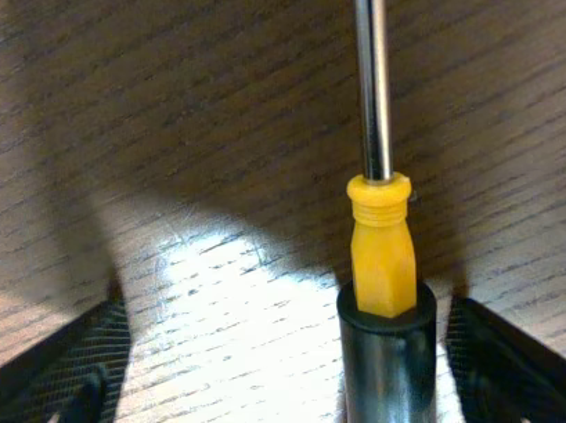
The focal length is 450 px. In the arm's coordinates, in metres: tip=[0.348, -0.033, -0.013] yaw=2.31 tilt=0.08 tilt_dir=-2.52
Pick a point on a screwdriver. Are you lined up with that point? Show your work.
Screwdriver: pixel (386, 300)
Where the gripper would land: (284, 329)
Gap right in the picture ≈ 0.018 m
Gap up in the picture ≈ 0.018 m
Picture right, in the arm's axes = (cos(yaw), sin(yaw)) = (cos(2.31), sin(2.31)) = (-0.674, 0.739)
Picture up, in the arm's axes = (-sin(yaw), cos(yaw)) = (-0.739, -0.674)
Move = gap right * picture right + gap up * picture up = 0.018 * (-0.674, 0.739) + 0.018 * (-0.739, -0.674) = (-0.025, 0.001) m
Goal = tip + move = (0.348, -0.033) + (-0.025, 0.001) = (0.323, -0.032) m
Length of the move = sqrt((-0.025)^2 + 0.001^2) = 0.025 m
Lined up (within 0.02 m)? 0.025 >= 0.02, so no
